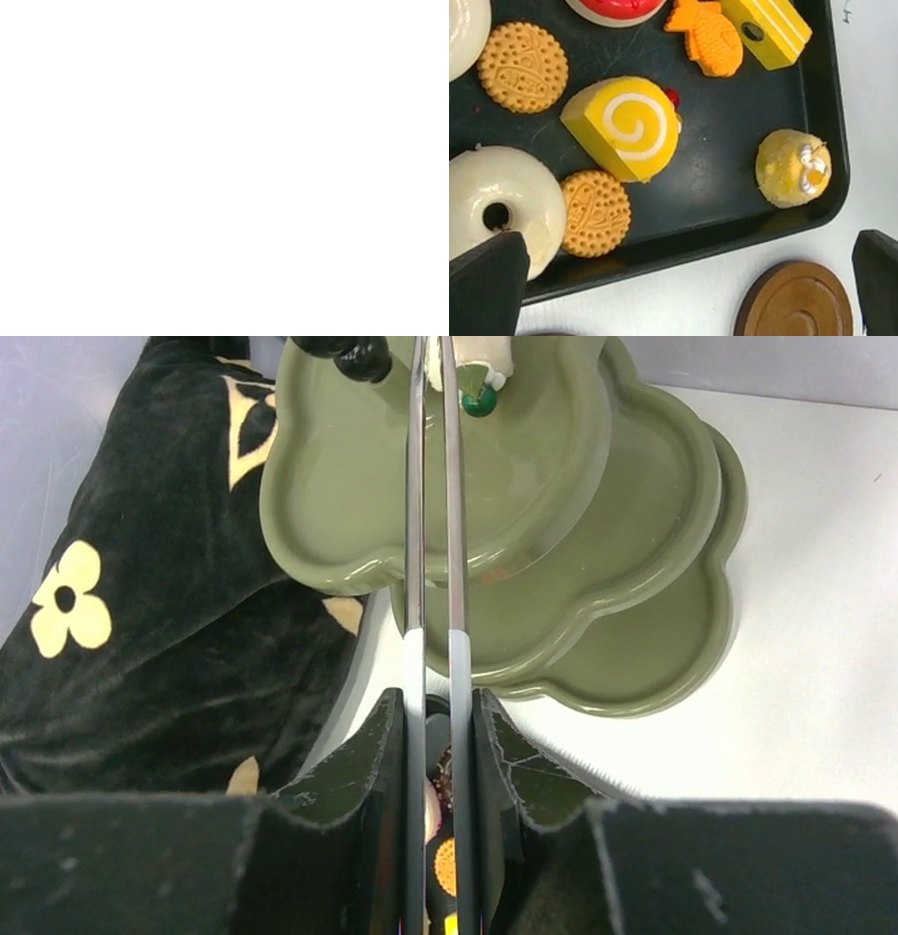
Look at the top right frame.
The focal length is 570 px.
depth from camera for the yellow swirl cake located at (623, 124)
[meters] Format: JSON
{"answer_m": 0.307}

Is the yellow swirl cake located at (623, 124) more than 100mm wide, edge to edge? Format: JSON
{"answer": false}

